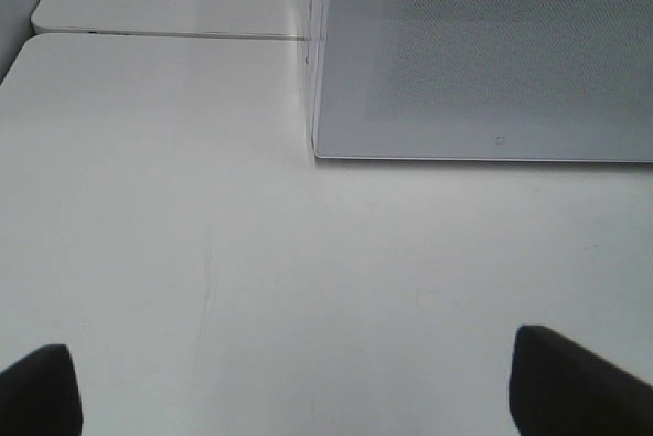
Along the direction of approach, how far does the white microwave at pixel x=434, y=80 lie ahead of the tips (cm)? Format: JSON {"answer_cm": 40.8}
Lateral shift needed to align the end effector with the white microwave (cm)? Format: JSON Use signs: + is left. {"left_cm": -12.8}
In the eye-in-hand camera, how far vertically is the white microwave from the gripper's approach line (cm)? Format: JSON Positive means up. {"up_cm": 3.3}
